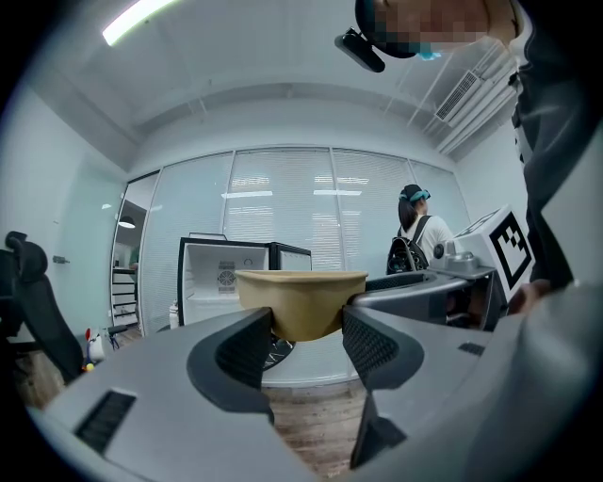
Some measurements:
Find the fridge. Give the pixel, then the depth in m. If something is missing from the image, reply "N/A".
225,279, 0.73 meters
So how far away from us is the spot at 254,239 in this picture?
~1.20 meters
